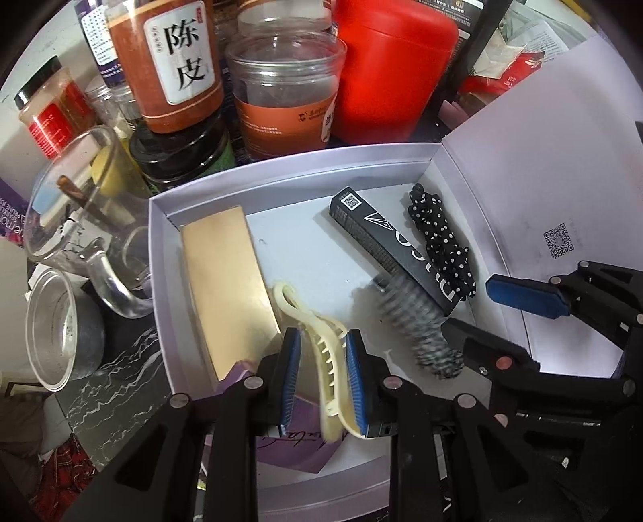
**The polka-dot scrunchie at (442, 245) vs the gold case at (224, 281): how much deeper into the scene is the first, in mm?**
38 millimeters, approximately.

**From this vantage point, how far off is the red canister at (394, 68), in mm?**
I'd say 129 millimeters.

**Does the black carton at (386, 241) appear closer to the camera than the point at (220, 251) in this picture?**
No.

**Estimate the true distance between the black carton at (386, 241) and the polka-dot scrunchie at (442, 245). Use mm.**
Around 48 millimeters.

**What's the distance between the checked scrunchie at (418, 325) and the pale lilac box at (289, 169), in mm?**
Close to 136 millimeters.

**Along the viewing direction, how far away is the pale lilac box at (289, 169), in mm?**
About 154 millimeters from the camera.

